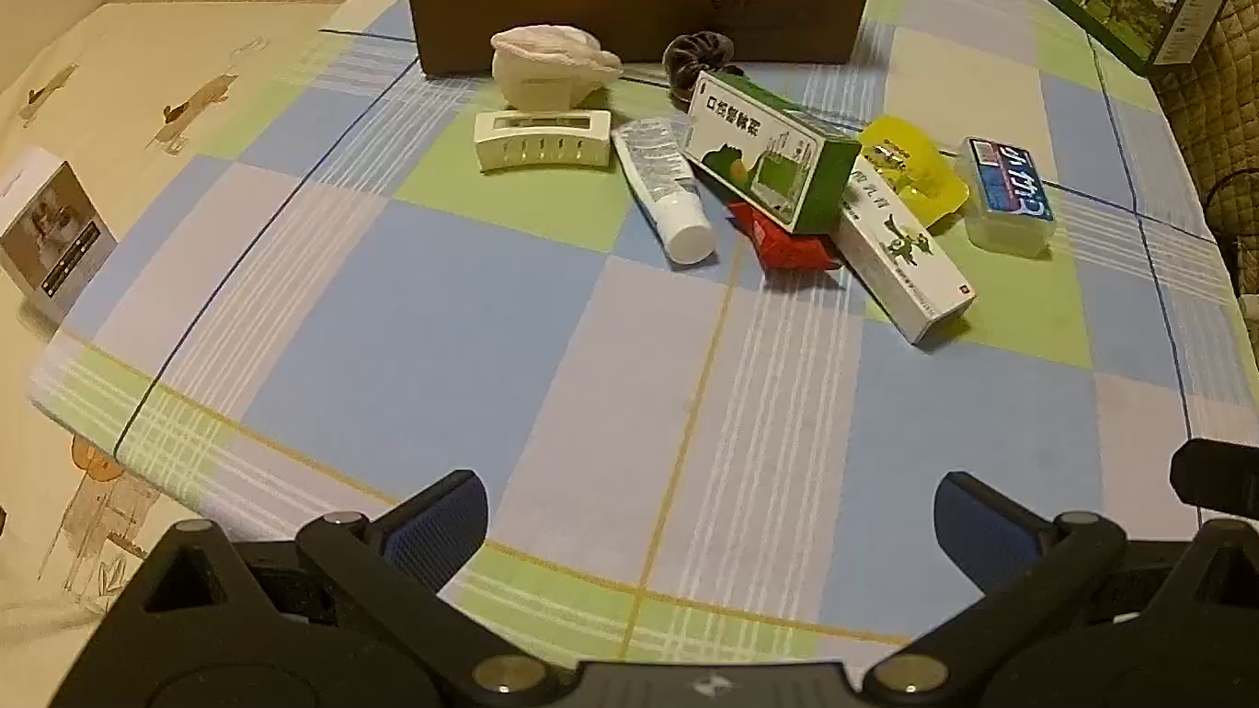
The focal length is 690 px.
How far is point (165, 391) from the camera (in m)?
0.286
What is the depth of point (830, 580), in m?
0.283
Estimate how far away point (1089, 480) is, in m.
0.322
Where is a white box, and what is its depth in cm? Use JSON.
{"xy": [904, 268], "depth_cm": 36.0}
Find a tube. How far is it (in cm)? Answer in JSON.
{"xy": [654, 165], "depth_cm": 41.9}
